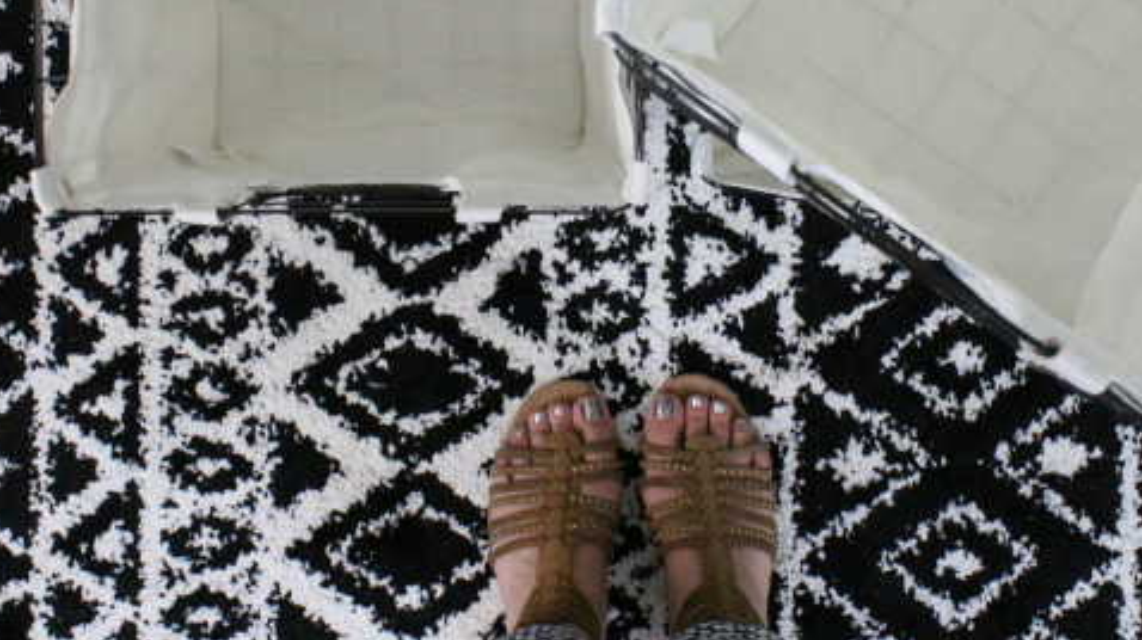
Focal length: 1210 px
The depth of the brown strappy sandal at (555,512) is 92.5cm.
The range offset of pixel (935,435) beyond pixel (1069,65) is 14.2cm.
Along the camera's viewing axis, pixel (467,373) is 96.7cm out.
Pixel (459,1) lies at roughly 84.9cm from the camera.
